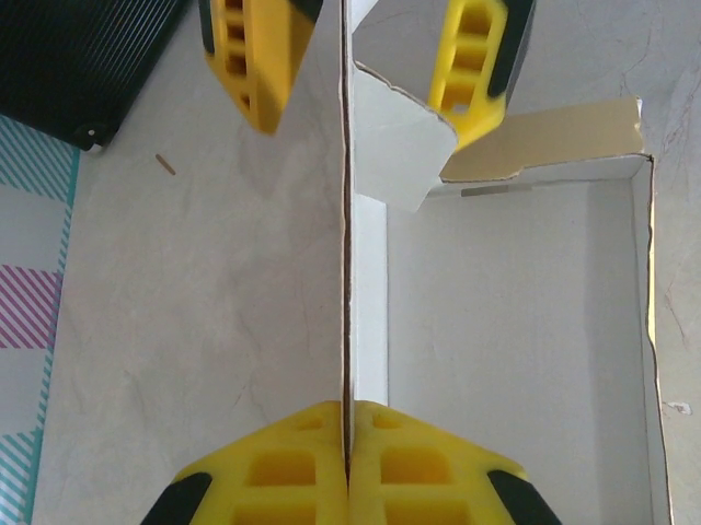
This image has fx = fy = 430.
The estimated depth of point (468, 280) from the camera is 259mm.
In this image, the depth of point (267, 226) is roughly 358mm.
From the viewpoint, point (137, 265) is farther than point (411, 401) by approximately 162mm.
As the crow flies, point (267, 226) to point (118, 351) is 200mm.
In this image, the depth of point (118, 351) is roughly 412mm.
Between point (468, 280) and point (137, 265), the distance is 324mm.
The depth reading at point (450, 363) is 256mm.
